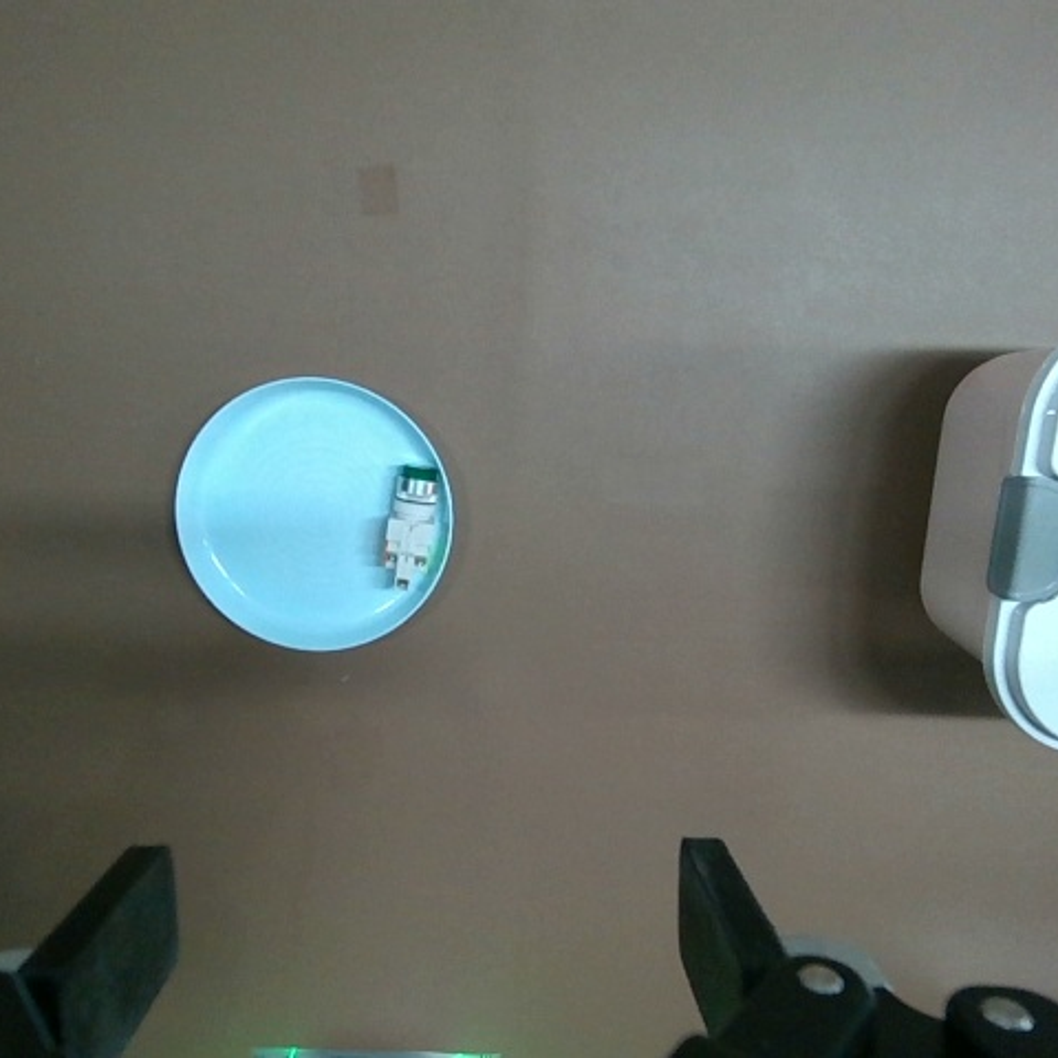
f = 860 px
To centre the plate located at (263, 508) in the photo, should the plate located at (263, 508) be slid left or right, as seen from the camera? right
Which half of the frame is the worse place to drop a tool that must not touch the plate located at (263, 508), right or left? left
